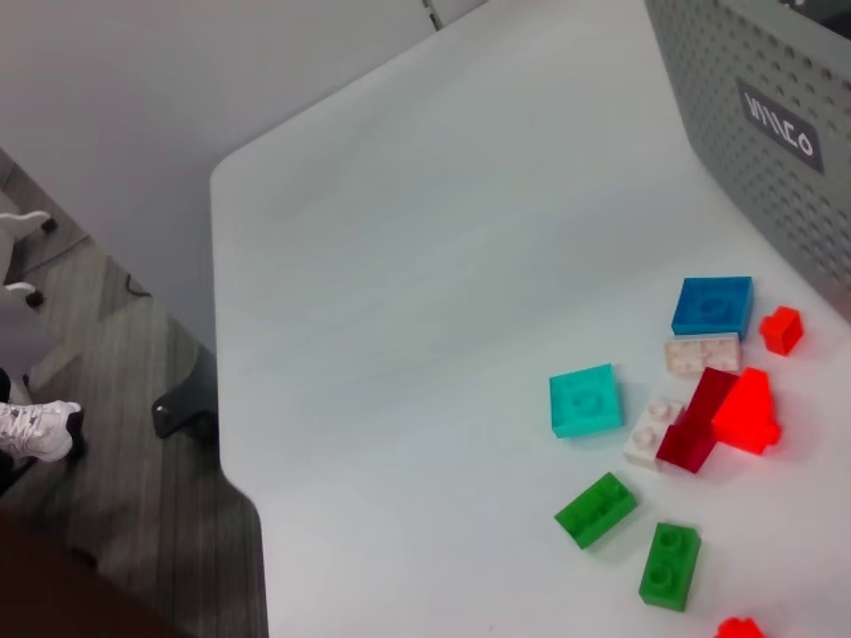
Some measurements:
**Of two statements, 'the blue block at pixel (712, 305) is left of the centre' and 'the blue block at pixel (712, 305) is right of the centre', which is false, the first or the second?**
the first

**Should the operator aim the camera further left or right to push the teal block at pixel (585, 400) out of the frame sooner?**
left

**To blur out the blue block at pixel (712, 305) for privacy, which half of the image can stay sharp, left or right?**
left

